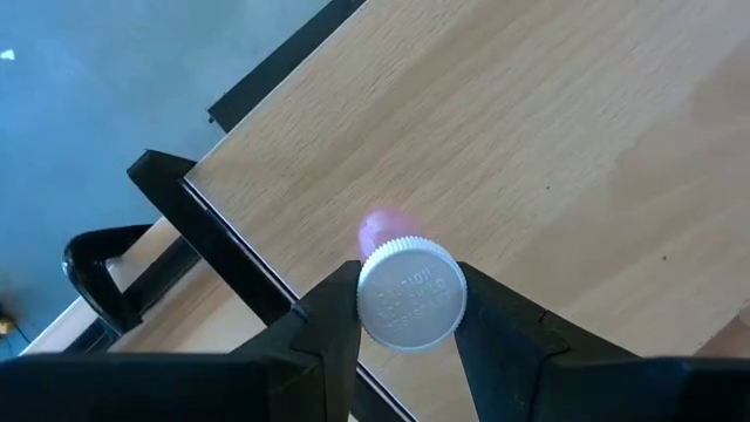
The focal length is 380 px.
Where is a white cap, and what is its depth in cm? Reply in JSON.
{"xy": [413, 280], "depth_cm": 9.0}
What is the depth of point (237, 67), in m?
1.114
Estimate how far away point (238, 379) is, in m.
0.034
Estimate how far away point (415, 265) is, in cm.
8.9
